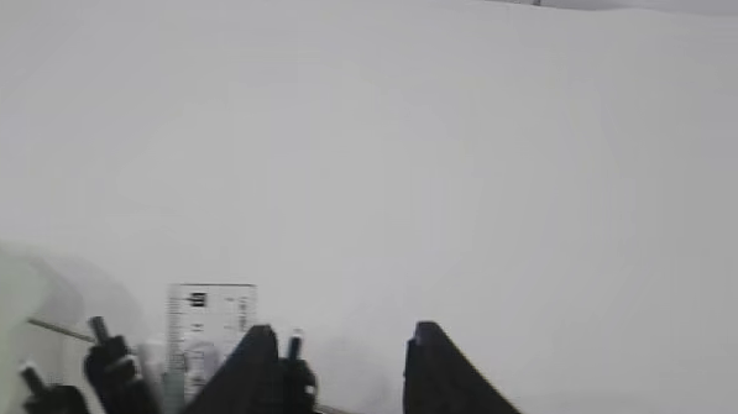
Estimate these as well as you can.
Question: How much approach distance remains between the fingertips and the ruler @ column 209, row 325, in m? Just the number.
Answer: 0.076

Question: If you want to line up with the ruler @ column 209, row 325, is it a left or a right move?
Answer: left

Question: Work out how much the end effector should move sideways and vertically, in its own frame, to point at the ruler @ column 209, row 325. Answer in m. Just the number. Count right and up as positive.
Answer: -0.043, -0.049

